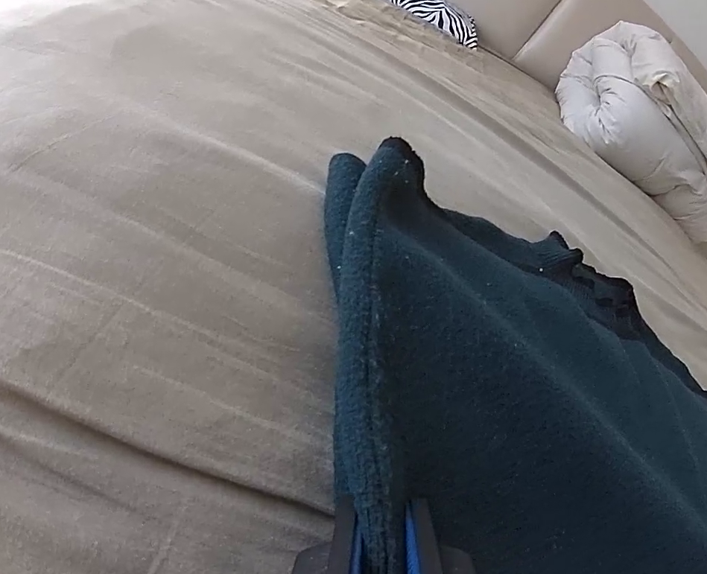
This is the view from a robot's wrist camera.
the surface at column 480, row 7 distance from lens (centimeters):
139
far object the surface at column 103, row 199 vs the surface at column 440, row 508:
surface at column 103, row 199
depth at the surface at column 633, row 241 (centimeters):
61
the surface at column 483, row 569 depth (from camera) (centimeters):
11
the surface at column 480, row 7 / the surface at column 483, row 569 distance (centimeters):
175
